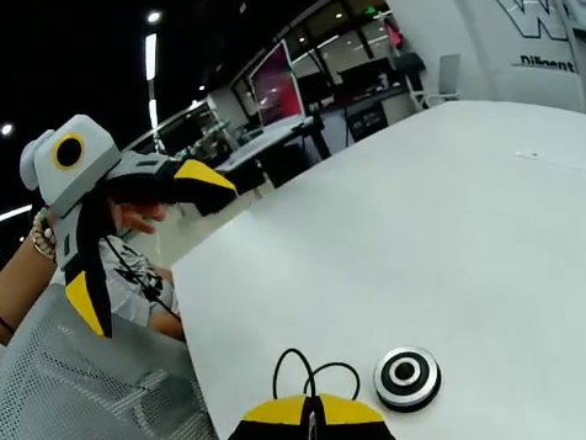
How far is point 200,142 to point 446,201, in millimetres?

~3497 millimetres

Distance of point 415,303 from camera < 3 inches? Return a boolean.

false

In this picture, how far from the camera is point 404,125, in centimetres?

~73.2 centimetres

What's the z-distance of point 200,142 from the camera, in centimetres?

~329.5 centimetres

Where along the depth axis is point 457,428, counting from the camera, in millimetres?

~92 millimetres

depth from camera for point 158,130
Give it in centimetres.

~422.9 centimetres

